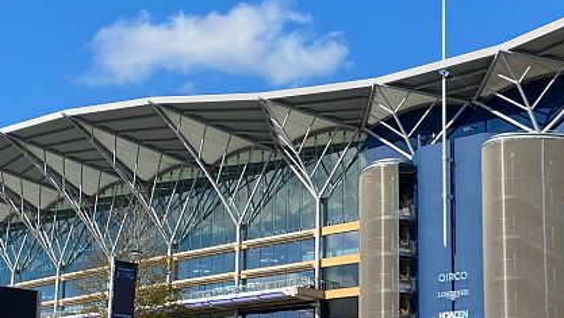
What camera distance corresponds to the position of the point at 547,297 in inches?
2465

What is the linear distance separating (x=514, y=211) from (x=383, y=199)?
11.3 m

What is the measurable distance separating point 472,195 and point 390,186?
6.90 meters

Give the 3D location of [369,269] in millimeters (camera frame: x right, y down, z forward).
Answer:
(6479, 8171, 71602)

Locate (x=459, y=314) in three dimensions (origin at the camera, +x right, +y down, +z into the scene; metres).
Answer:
(12.26, 10.75, 66.91)

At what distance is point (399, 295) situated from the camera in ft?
234

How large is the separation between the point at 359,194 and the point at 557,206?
58.1 feet

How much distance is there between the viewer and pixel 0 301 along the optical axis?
140ft

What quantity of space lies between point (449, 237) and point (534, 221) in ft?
22.9

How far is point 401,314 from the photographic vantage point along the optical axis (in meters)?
70.6

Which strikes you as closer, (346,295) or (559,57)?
(559,57)

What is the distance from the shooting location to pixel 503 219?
64.7 m

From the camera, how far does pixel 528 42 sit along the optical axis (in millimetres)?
62565

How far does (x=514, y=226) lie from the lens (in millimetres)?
64237

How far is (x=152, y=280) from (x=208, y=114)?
15.4 m

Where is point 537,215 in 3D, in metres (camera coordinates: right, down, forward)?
(16.87, 3.76, 64.27)

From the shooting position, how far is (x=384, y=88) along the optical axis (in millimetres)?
71289

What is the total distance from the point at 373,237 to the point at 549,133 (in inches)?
585

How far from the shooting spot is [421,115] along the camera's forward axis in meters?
75.3
